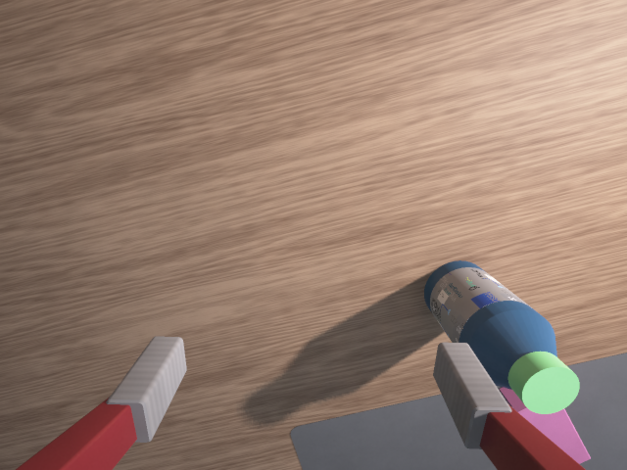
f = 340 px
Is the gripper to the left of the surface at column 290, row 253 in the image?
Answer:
no
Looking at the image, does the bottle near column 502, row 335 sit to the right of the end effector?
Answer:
yes
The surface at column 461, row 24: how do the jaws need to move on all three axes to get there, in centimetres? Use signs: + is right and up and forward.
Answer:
+10.2, +13.1, +17.9
